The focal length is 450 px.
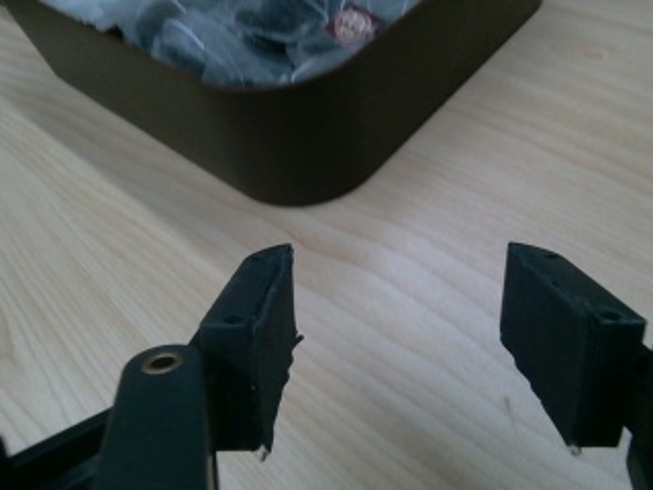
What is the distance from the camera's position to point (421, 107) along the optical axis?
0.682 feet

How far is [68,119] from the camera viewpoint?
0.265 m

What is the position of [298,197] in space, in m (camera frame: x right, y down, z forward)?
(-0.011, -0.021, 0.195)

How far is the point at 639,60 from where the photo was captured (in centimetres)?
22.6

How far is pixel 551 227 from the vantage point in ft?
0.575

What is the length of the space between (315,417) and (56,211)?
16.4cm

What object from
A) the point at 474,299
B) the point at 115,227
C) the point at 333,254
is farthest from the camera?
the point at 115,227

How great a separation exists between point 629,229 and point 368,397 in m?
0.124

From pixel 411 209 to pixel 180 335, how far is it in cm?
10.7

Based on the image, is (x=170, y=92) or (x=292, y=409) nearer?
(x=292, y=409)

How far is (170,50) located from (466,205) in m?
0.138

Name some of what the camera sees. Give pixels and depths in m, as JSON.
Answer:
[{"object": "box", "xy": [286, 143], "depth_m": 0.170}]

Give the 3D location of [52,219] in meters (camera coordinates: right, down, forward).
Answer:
(-0.130, -0.012, 0.220)

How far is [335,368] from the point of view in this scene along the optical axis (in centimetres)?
15.7

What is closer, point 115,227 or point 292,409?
point 292,409

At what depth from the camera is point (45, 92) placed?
28.4 cm

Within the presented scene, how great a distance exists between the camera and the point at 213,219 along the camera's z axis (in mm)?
205

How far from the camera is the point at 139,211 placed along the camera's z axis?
21.4 centimetres
